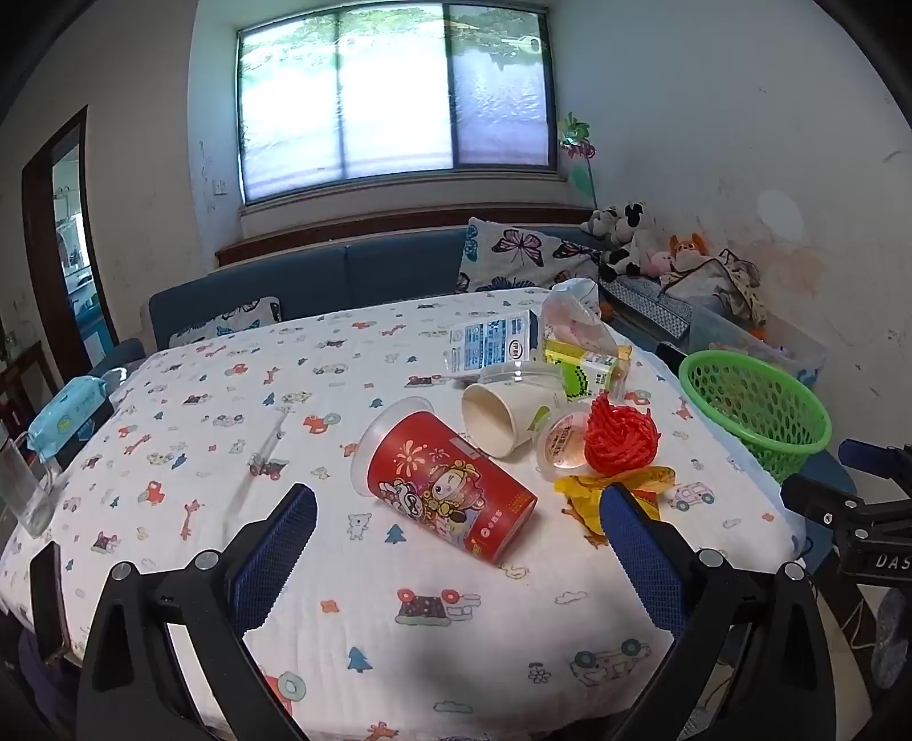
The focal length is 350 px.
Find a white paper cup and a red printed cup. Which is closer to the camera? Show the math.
White paper cup: pixel (514, 412), depth: about 28.7 cm
Red printed cup: pixel (410, 461), depth: about 22.7 cm
Compare the depths: 22.7 < 28.7
Closer to the camera: red printed cup
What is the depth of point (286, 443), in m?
0.350
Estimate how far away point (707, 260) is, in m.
0.964
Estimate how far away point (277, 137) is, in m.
1.558
